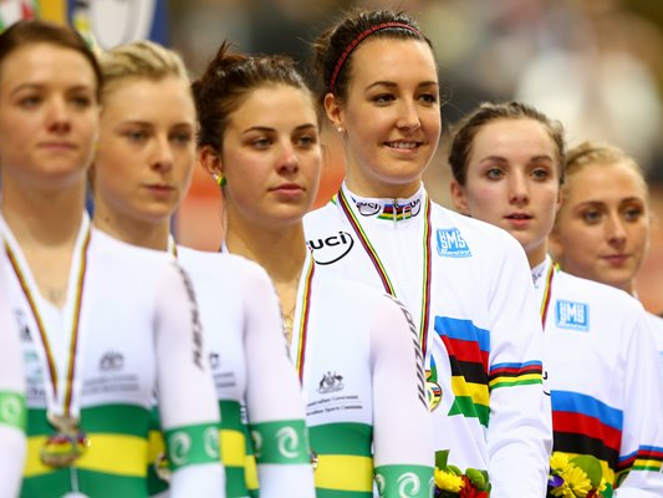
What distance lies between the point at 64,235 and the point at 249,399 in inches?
34.2

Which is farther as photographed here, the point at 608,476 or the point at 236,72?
the point at 608,476

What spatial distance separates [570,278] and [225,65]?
10.4 ft

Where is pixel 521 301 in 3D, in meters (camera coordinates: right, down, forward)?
(0.62, 0.17, 11.37)

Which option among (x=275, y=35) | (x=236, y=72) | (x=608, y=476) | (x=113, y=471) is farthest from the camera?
(x=275, y=35)

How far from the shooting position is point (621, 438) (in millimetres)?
12374

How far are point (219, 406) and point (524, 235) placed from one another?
380 centimetres

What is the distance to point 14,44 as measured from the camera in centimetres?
825

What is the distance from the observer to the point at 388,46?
11.5m

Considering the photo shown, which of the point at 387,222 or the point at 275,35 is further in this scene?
the point at 275,35

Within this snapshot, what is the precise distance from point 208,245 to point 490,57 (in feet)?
28.0

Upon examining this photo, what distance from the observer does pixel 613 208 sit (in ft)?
47.1

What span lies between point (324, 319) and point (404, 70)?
1688 mm

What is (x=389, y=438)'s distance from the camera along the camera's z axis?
31.2ft

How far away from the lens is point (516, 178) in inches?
501

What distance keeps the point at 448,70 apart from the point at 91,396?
2174 centimetres

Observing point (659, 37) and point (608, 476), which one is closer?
point (608, 476)

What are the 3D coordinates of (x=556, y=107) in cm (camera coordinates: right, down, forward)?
(202, -127, 3133)

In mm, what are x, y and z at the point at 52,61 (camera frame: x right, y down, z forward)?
(-657, -441, 8235)

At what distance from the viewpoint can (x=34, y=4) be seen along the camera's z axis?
13.8 m

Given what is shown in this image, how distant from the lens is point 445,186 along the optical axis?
26390mm

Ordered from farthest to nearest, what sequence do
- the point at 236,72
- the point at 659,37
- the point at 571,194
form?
the point at 659,37, the point at 571,194, the point at 236,72

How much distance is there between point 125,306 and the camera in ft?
27.9
